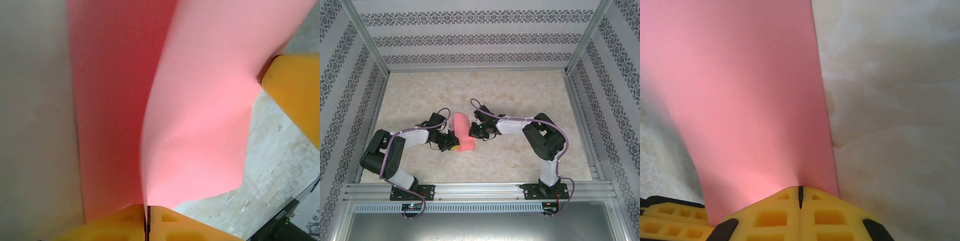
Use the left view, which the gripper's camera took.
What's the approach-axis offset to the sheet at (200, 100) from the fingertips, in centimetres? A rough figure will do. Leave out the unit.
2
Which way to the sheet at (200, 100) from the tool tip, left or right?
right
